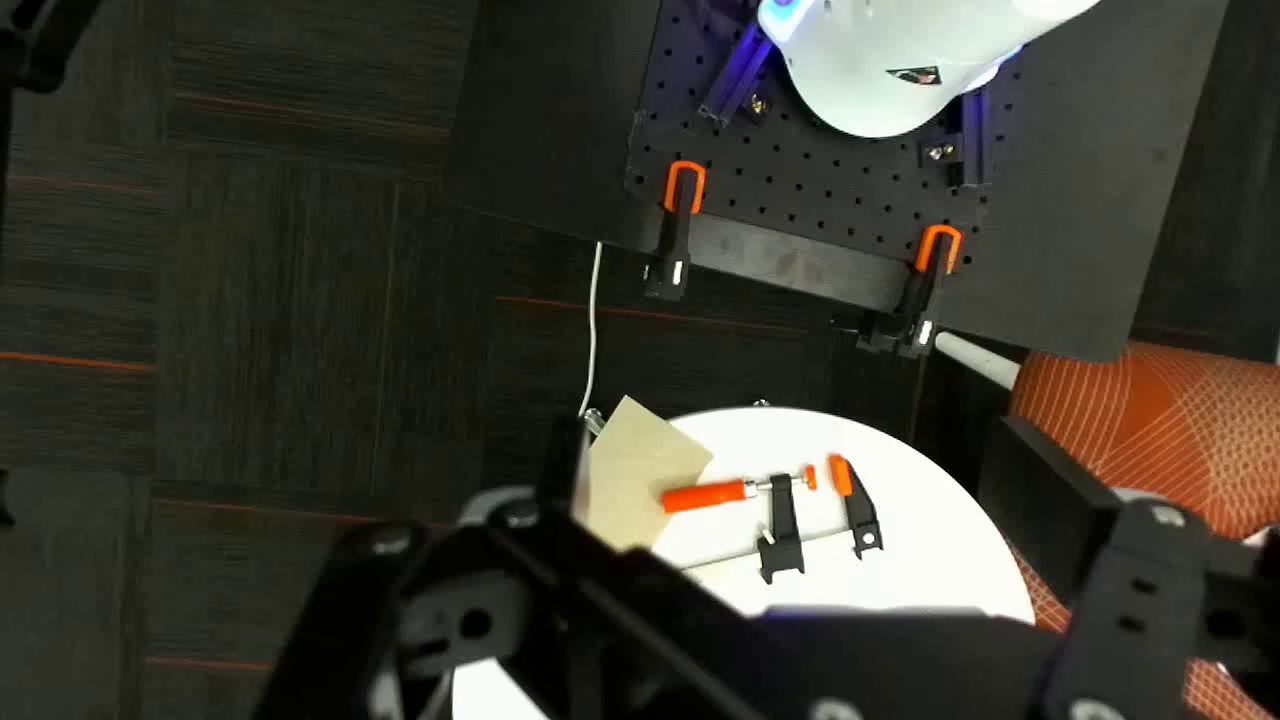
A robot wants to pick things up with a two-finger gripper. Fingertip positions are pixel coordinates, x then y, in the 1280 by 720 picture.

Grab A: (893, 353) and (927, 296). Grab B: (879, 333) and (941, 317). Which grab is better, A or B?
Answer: B

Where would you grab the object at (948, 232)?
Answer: [[880, 295], [947, 305]]

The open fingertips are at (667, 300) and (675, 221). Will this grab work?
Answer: No

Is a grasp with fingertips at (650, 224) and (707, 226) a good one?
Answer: Yes

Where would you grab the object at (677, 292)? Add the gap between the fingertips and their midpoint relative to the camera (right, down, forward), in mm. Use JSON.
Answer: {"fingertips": [[652, 228], [697, 235]], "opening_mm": 37, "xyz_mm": [24, -106, 596]}

